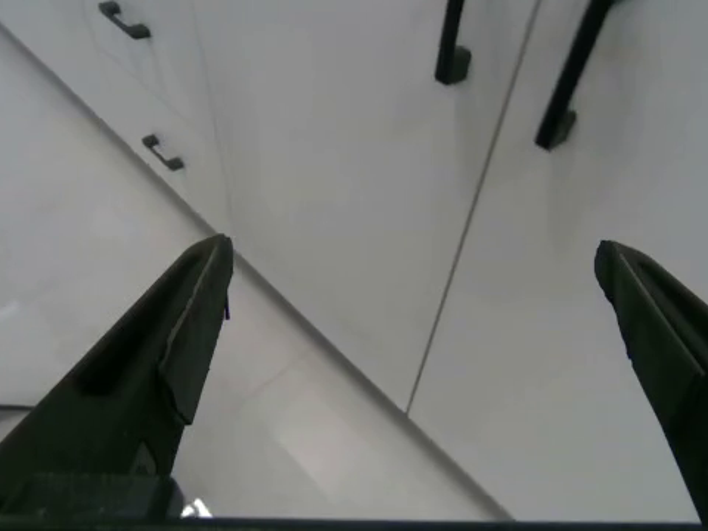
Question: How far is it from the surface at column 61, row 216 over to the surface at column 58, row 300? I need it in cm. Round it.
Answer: Best guess: 22 centimeters.

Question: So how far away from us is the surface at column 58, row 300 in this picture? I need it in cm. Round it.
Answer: Looks like 89 centimeters.

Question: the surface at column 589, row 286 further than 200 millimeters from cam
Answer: yes

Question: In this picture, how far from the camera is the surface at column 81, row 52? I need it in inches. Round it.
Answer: 36 inches from the camera.

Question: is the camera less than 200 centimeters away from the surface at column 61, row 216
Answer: yes

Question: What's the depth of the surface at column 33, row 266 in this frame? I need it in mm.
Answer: It's roughly 937 millimeters from the lens.

